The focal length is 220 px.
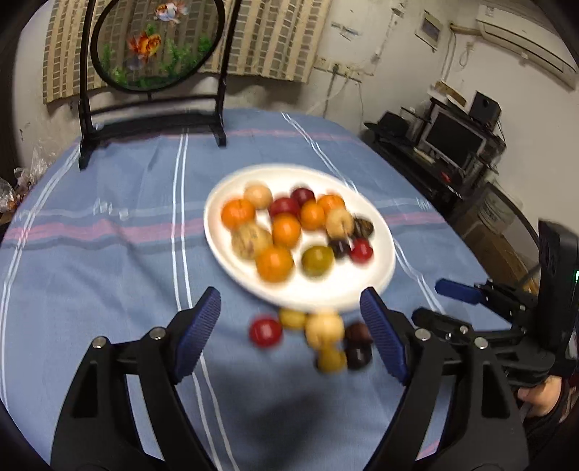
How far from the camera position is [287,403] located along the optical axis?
5.94 inches

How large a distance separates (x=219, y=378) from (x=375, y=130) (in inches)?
52.91

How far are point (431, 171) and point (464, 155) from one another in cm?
44.4

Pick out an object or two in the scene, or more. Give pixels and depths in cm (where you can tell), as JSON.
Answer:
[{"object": "blue striped tablecloth", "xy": [109, 254], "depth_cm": 19.8}, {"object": "brown fruit", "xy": [250, 239], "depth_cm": 23.3}, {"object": "small red fruit", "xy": [361, 251], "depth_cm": 26.9}, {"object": "white plate", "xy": [376, 283]}, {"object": "monitor", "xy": [456, 141], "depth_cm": 105.6}]

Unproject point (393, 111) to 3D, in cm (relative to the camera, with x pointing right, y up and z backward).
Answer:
(72.7, 82.8, -126.6)

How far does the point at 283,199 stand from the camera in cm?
28.5

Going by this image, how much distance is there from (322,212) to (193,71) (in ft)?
1.366

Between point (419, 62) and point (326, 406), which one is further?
point (419, 62)

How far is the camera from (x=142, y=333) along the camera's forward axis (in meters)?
0.161

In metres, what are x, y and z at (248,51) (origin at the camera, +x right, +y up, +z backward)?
(-0.186, 0.824, -0.771)

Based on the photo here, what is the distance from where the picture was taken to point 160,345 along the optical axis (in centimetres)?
6.2

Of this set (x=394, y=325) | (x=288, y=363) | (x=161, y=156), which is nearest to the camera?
(x=394, y=325)

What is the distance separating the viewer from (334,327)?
0.185 meters

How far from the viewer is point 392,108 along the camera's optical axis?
125.4 centimetres

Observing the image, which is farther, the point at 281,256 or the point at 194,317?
the point at 281,256

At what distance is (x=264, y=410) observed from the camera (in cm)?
14.3

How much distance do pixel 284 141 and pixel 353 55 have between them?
1.003m

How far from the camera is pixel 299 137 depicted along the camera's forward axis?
533 millimetres
